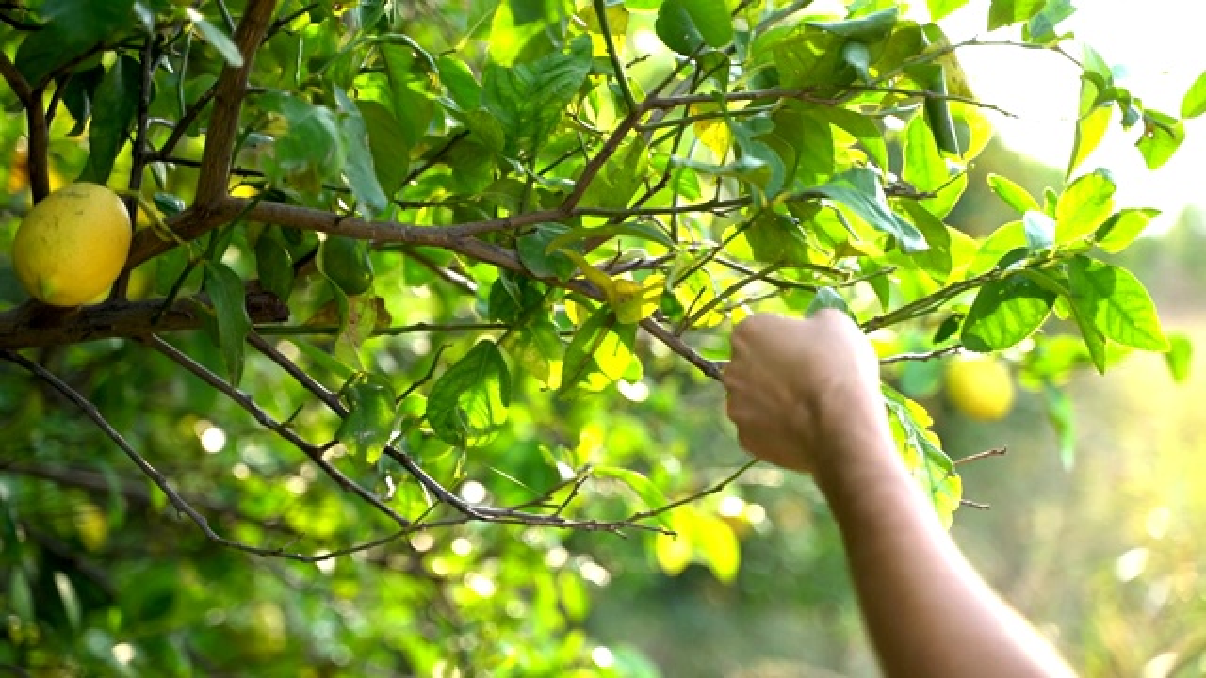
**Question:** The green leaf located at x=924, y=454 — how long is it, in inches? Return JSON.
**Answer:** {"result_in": 3.2}

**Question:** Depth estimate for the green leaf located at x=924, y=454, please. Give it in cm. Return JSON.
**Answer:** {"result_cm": 122.4}

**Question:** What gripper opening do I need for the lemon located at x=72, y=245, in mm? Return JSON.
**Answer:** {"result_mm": 71}

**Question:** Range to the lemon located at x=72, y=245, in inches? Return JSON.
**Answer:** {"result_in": 46.7}

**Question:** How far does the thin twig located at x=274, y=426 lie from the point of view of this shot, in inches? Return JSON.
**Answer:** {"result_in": 53.0}

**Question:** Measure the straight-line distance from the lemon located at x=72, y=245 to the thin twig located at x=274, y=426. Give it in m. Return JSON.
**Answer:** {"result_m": 0.209}

